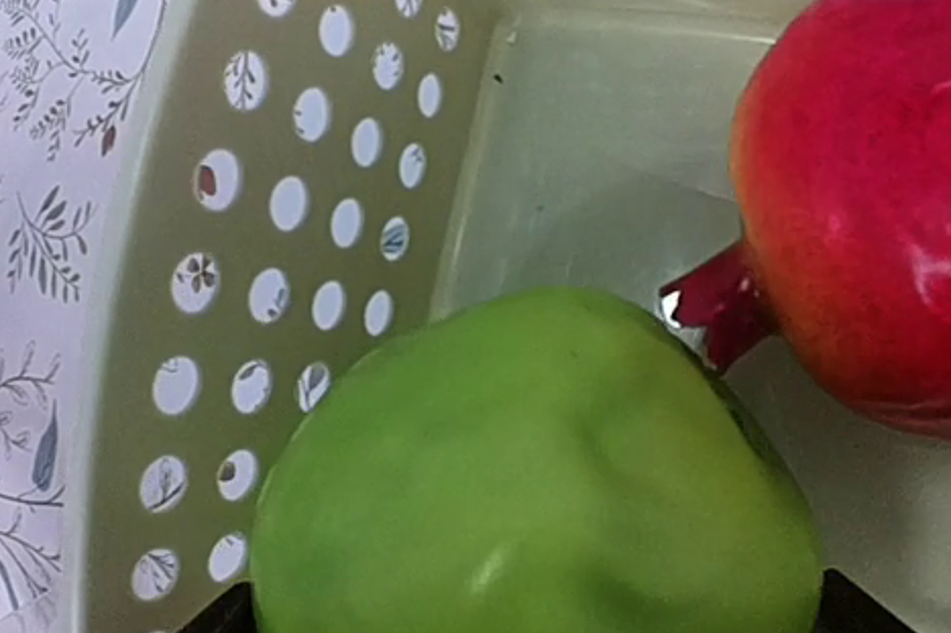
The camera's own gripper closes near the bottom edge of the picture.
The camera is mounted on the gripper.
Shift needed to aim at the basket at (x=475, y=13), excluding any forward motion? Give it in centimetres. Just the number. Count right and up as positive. (-1.2, +7.5)
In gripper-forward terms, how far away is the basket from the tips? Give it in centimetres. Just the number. 9.2
